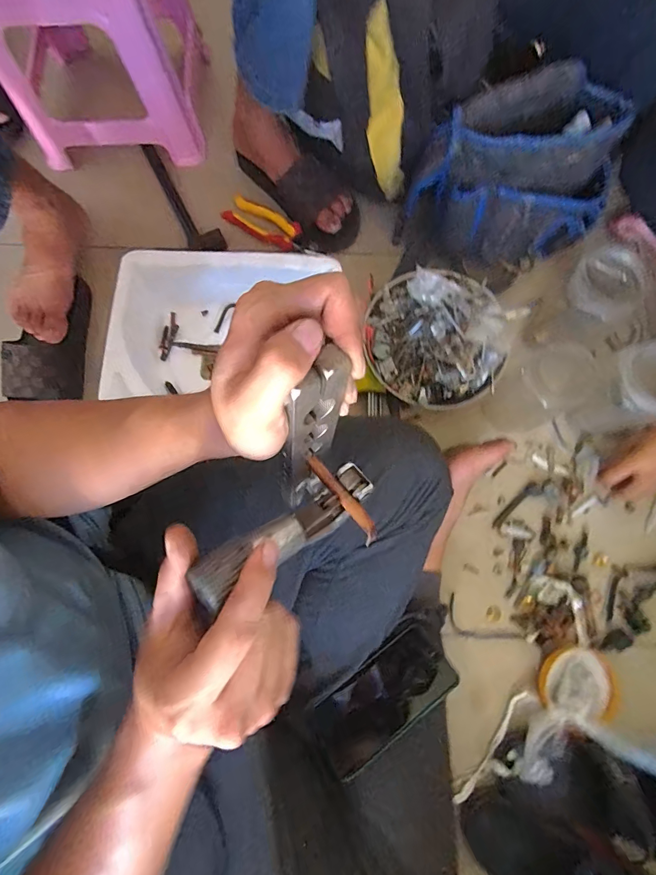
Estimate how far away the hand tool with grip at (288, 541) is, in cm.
24.8
